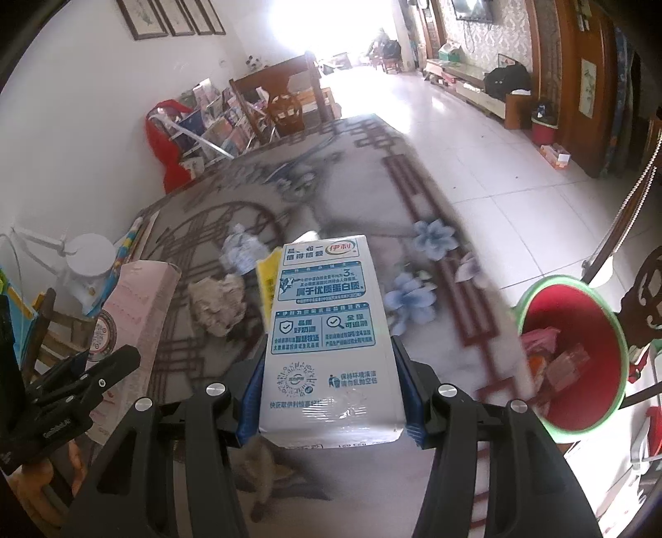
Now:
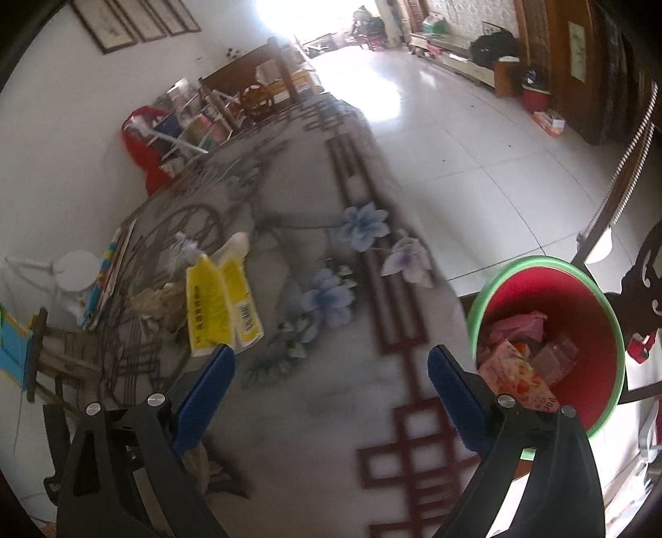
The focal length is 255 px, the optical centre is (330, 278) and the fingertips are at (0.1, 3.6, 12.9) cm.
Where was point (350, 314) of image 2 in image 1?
[433, 312]
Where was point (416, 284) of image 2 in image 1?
[485, 289]
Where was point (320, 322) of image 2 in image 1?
[406, 319]
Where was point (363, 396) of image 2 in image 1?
[450, 380]
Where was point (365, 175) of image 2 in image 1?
[428, 195]
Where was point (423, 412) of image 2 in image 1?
[501, 391]
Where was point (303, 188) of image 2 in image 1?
[368, 198]
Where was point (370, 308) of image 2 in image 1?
[450, 308]
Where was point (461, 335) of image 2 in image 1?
[516, 335]
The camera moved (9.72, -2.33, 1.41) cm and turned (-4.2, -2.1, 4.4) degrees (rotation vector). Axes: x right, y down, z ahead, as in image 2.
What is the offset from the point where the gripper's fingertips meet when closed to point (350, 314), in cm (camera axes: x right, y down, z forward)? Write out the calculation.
Same point in image 1: (433, 312)
Lens distortion: too large to triangulate
Depth ≈ 22.4 cm
Right of the camera = (x - centre x) × depth / focal length = (350 - 330) × 22.4 / 255 = 1.8 cm
Down from the camera = (y - centre y) × depth / focal length = (314 - 278) × 22.4 / 255 = 3.2 cm
Offset = (right, down, depth) - fingertips = (1.8, 3.2, 22.4) - (0.1, 3.6, 12.9) = (1.7, -0.4, 9.5) cm
Between the fingers? no
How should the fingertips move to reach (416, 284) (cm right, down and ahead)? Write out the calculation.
Same point in image 1: (485, 289)
Lens distortion: too large to triangulate
Depth ≈ 21.4 cm
Right of the camera ≈ 7.5 cm
Down from the camera ≈ 0.5 cm
Offset = (right, down, depth) - fingertips = (7.5, 0.5, 21.4) - (0.1, 3.6, 12.9) = (7.4, -3.1, 8.5) cm
Between the fingers? no
